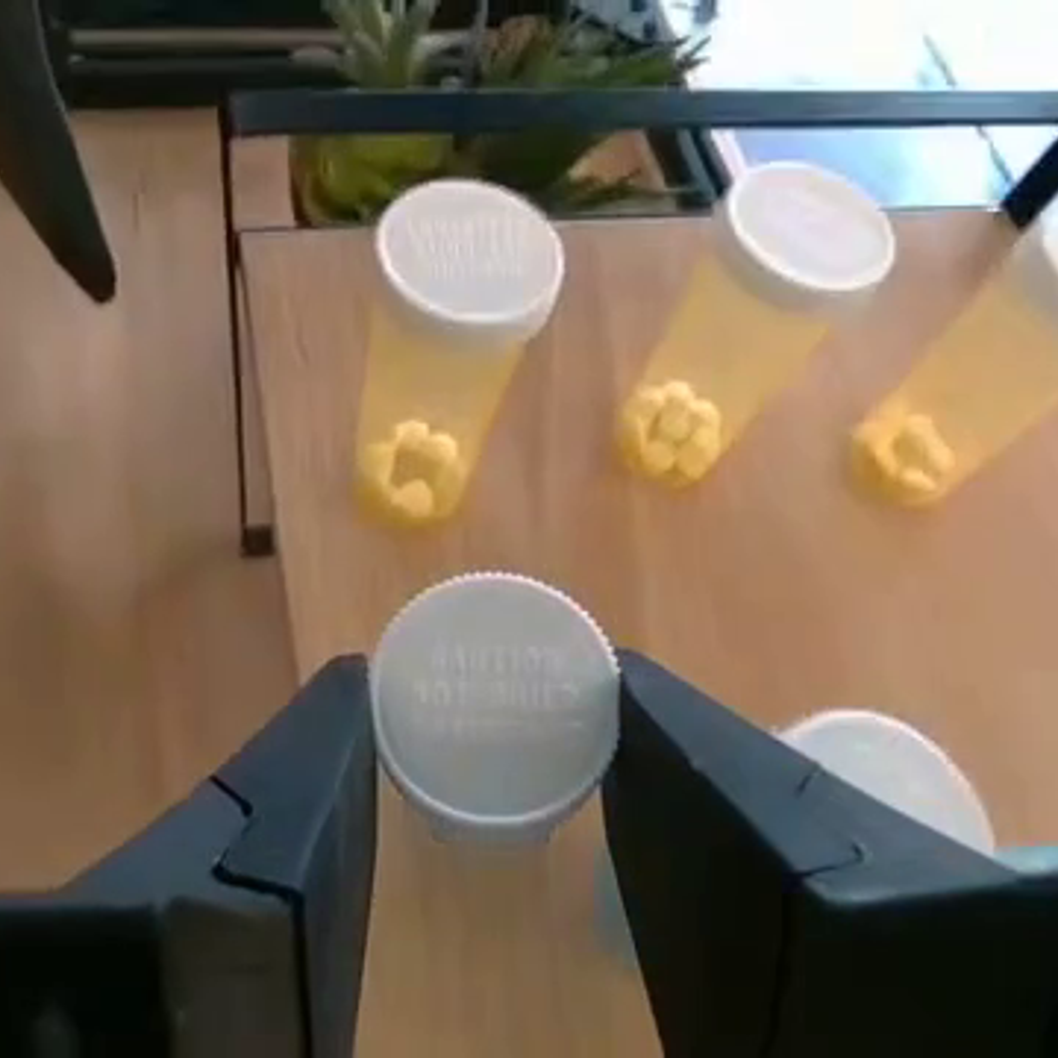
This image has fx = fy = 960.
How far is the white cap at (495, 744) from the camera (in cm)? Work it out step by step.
Actual size: about 2.7 cm
Edges: (495, 574), (495, 841)
Size in pixels = 841 - 574 = 267 px
Distance from the camera = focal length * actual size / size in pixels = 960 * 2.7 / 267 = 9.7 cm
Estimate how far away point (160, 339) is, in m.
0.366
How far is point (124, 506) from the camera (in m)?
0.332
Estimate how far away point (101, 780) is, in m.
0.289
